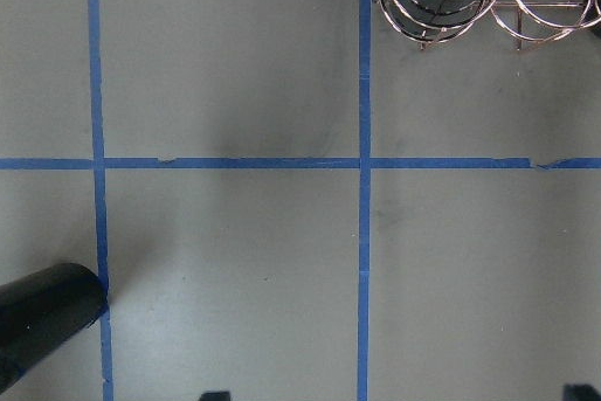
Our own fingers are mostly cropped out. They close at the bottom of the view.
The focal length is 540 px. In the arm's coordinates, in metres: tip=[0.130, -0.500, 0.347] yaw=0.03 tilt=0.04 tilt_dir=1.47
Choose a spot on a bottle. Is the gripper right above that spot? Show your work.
Bottle: at (27, 316)
Where the gripper would land: (365, 243)
Error right in the picture: about -0.248 m
Error up in the picture: about -0.034 m
Picture right, in the arm's axes = (cos(yaw), sin(yaw)) = (cos(0.03), sin(0.03)) = (1.000, 0.030)
Picture up, in the arm's axes = (-sin(yaw), cos(yaw)) = (-0.030, 1.000)
Move = error right * picture right + error up * picture up = -0.248 * (1.000, 0.030) + (-0.034) * (-0.030, 1.000) = (-0.247, -0.041) m
New position = tip + move = (0.130, -0.500) + (-0.247, -0.041) = (-0.117, -0.541) m
Distance to move = sqrt((-0.247)^2 + (-0.041)^2) = 0.250 m
Lined up (within 0.02 m)? 0.250 >= 0.02, so no
